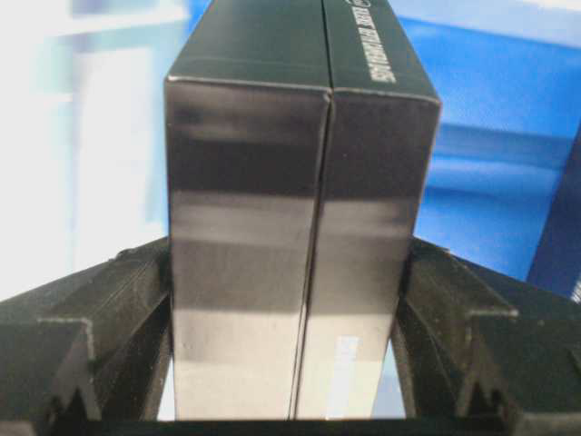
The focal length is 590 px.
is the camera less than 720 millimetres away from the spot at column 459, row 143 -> Yes.
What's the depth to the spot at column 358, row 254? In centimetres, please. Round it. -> 12 centimetres.
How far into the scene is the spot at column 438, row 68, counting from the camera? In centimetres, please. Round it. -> 29 centimetres.
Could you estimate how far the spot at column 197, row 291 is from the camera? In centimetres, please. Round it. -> 13 centimetres.
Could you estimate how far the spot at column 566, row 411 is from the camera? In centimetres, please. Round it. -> 8 centimetres.
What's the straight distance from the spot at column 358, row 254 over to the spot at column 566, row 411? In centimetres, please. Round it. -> 5 centimetres.
